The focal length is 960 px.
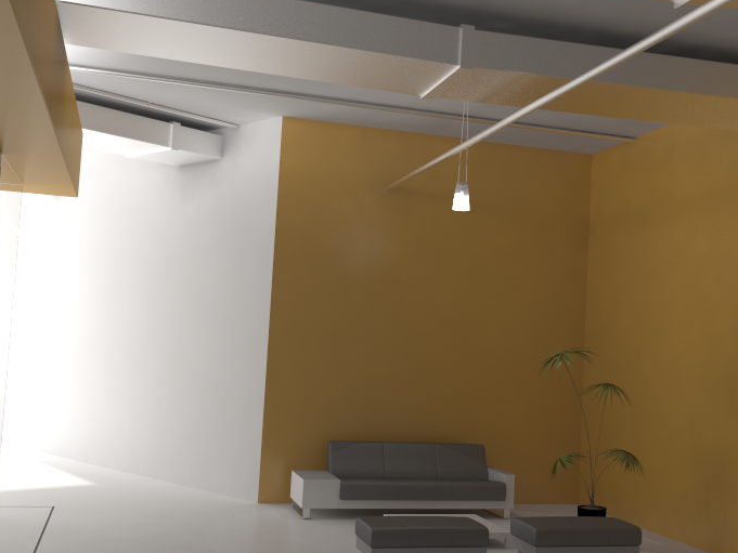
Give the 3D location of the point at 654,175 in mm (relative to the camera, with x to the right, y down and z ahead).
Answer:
(3247, -1149, 10792)

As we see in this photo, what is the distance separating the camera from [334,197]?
1149cm

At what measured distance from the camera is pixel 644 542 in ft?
31.7

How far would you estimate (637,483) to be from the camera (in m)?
10.6

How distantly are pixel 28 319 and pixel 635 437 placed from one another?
9.78m

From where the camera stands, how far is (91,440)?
45.4ft

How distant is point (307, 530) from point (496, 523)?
2194mm

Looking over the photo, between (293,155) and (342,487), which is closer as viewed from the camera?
(342,487)

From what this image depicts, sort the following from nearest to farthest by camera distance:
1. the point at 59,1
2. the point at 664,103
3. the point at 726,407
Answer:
1. the point at 59,1
2. the point at 664,103
3. the point at 726,407

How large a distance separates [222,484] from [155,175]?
14.4 feet

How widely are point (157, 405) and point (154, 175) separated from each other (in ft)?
10.2

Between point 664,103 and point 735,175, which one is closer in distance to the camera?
point 664,103

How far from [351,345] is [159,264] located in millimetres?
3170

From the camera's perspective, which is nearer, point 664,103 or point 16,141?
point 16,141

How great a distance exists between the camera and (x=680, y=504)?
979 cm

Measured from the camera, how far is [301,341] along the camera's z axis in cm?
1128

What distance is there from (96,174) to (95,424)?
3.66 metres

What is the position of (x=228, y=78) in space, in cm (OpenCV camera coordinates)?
(-143, -202, 991)

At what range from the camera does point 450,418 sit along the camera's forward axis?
38.3 feet

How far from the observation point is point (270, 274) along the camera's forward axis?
37.0 feet

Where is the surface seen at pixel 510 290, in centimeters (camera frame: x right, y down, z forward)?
(178, 18, 1196)

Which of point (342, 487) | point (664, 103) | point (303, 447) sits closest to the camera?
point (664, 103)

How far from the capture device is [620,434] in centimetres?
1110
